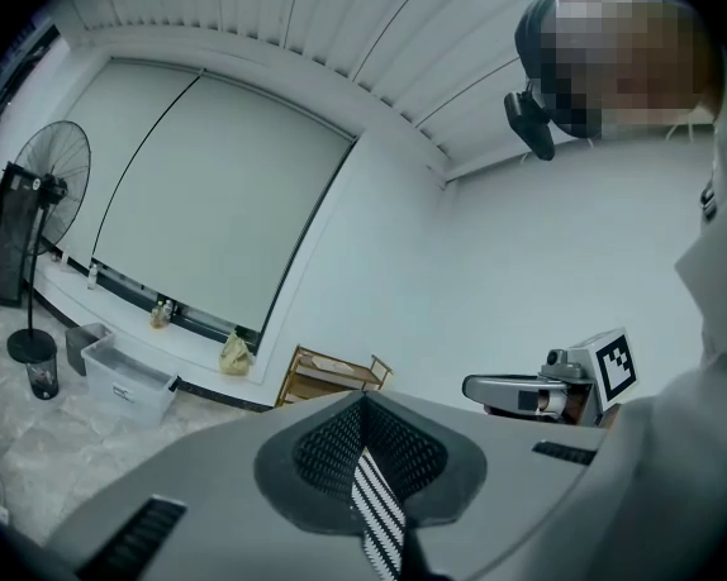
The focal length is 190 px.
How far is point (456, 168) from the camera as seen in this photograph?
1588 mm

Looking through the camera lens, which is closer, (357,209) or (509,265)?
(509,265)

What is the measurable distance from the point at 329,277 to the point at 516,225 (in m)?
1.397

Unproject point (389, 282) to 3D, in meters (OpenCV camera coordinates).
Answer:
(0.225, -0.067, 1.644)

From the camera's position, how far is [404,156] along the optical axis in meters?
1.614

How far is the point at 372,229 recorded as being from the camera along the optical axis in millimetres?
1548

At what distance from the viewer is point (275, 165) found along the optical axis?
1320 mm

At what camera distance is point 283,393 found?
1.130 m

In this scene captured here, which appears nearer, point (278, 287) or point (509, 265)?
point (509, 265)

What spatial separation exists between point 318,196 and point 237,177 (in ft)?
2.200

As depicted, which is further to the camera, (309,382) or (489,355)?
(309,382)

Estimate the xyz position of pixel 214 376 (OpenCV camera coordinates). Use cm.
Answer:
(-111.2, 63.5, 114.8)

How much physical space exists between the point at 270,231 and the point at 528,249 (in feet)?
5.913

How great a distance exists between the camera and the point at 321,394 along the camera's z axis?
126.7 centimetres

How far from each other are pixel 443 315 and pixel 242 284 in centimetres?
153.5

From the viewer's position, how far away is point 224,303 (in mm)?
1301

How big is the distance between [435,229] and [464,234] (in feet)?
1.216

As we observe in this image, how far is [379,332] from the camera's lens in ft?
5.410

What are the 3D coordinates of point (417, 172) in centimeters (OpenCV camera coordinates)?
(52.5, -117.1, 168.5)

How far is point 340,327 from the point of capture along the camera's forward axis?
151.2 centimetres

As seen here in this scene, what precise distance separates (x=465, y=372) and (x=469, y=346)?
166mm
